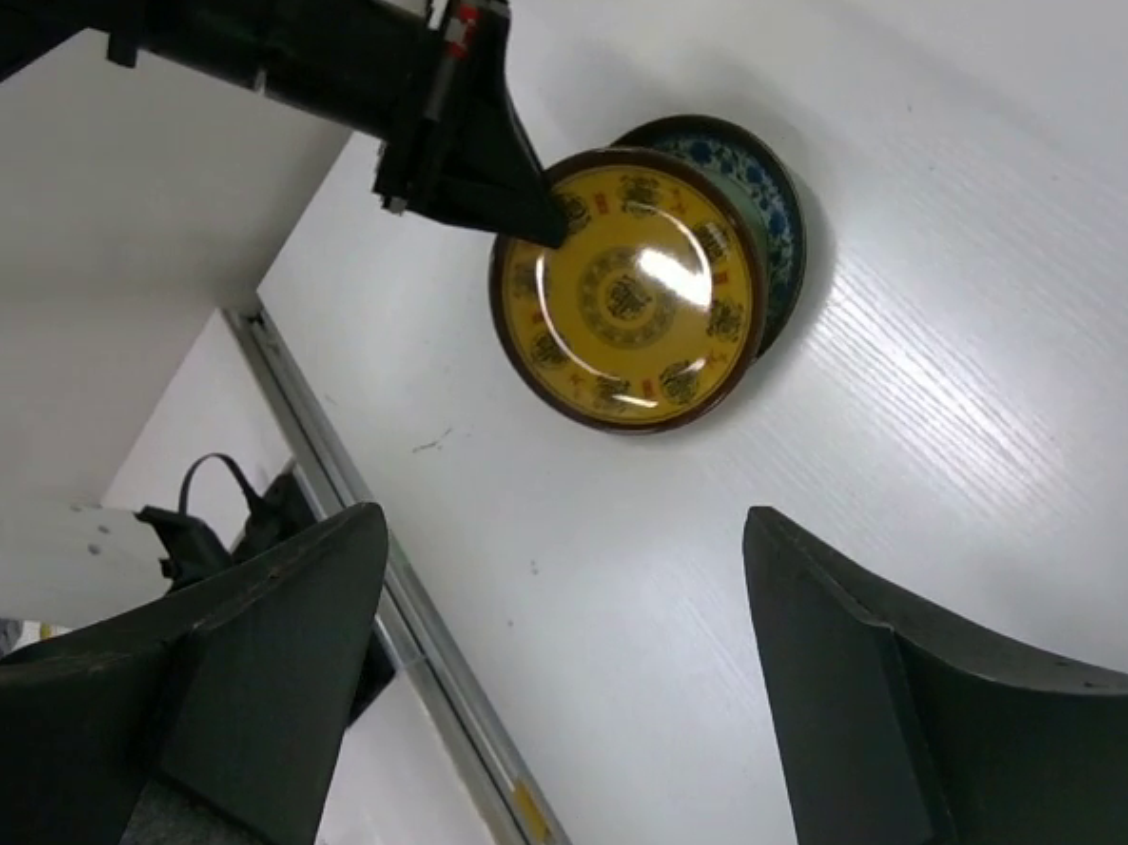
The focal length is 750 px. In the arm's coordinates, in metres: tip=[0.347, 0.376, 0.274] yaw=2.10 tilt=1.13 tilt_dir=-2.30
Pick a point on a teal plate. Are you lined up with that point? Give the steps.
Teal plate: at (769, 187)
Spot straight below the gripper: (872, 539)
Gap right in the image: about -0.035 m
Gap up in the image: about 0.177 m
Image right, in the arm's axes = (cos(yaw), sin(yaw)) = (cos(2.10), sin(2.10)) = (-0.505, 0.863)
Image up, in the arm's axes = (-sin(yaw), cos(yaw)) = (-0.863, -0.505)
Move = gap right * image right + gap up * image up = -0.035 * (-0.505, 0.863) + 0.177 * (-0.863, -0.505) = (-0.135, -0.120) m
Goal = tip + move = (0.347, 0.376) + (-0.135, -0.120) = (0.212, 0.256) m
Distance to move = sqrt((-0.135)^2 + (-0.120)^2) = 0.181 m
Lined up (within 0.02 m)? 0.181 >= 0.02, so no
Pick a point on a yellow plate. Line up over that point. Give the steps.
Yellow plate: at (628, 288)
Spot straight below the gripper: (872, 539)
Gap right in the image: about -0.111 m
Gap up in the image: about 0.133 m
Image right, in the arm's axes = (cos(yaw), sin(yaw)) = (cos(2.10), sin(2.10)) = (-0.505, 0.863)
Image up, in the arm's axes = (-sin(yaw), cos(yaw)) = (-0.863, -0.505)
Move = gap right * image right + gap up * image up = -0.111 * (-0.505, 0.863) + 0.133 * (-0.863, -0.505) = (-0.059, -0.163) m
Goal = tip + move = (0.347, 0.376) + (-0.059, -0.163) = (0.288, 0.213) m
Distance to move = sqrt((-0.059)^2 + (-0.163)^2) = 0.173 m
Lined up to begin with (within 0.02 m)? 0.173 >= 0.02, so no
